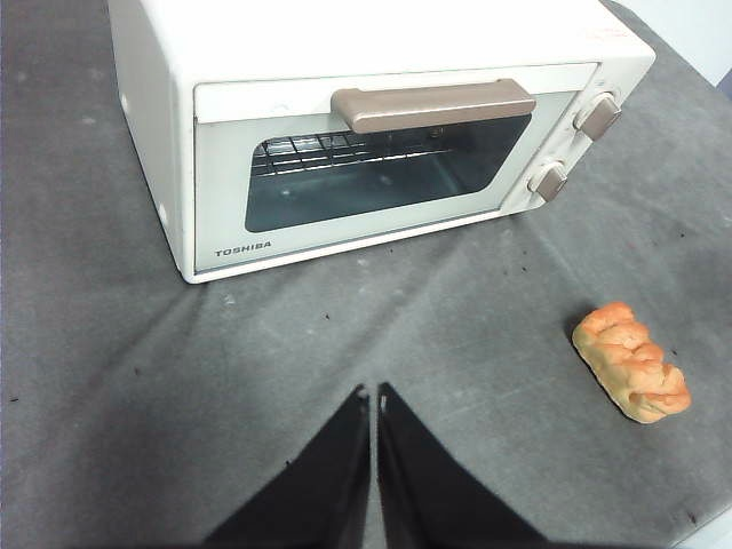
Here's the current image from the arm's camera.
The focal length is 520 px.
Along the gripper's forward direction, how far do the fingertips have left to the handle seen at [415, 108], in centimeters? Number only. 19.3
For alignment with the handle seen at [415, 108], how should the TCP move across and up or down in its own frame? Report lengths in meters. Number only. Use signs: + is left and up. -0.023, 0.057
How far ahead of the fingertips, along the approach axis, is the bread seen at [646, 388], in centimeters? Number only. 24.3
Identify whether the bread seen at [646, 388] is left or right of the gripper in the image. right
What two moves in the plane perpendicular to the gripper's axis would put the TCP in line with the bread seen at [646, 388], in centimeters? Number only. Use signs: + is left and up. -21.7, -15.8
